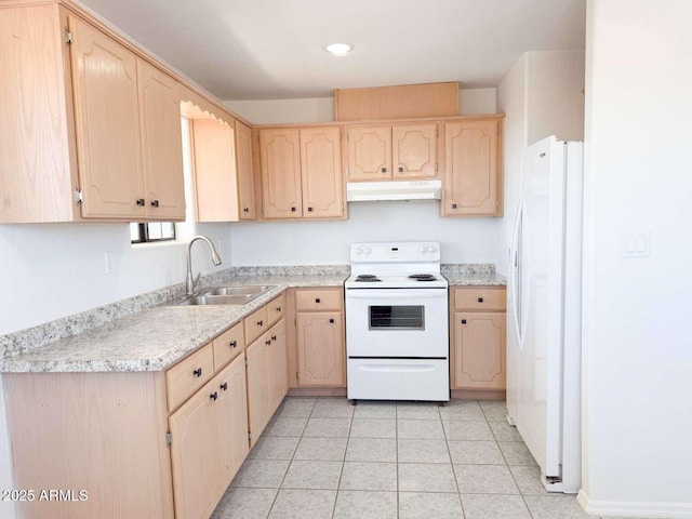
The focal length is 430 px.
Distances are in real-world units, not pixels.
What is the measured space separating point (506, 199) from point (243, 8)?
222cm

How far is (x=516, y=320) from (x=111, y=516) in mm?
2167

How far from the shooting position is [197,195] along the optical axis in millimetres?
3086

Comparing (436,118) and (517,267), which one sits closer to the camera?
(517,267)

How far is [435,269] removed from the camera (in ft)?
11.8

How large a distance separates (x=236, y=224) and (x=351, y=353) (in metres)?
1.61

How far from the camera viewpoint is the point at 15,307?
1595mm

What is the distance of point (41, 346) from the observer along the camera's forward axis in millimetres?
1656

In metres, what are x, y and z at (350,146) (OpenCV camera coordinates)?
(0.04, -0.90, 3.43)

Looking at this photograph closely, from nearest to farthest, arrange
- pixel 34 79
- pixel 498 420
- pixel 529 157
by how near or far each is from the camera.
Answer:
pixel 34 79 → pixel 529 157 → pixel 498 420

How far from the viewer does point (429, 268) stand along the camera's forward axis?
3.60 metres

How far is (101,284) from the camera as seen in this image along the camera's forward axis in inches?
81.3

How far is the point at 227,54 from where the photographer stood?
2691 millimetres

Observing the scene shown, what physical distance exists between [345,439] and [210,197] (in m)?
1.89

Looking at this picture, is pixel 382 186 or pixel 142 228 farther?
pixel 382 186

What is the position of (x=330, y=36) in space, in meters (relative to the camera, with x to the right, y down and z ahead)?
(-0.09, -1.29, 2.48)

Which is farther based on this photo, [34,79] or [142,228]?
[142,228]

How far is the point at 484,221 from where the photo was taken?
3617mm

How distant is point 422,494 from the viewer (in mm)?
2141

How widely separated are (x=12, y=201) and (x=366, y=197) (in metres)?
2.33

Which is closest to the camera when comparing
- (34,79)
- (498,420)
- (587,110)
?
(34,79)

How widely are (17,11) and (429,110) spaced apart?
2647 millimetres

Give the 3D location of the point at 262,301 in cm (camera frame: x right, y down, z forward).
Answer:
(-51, 25, 259)
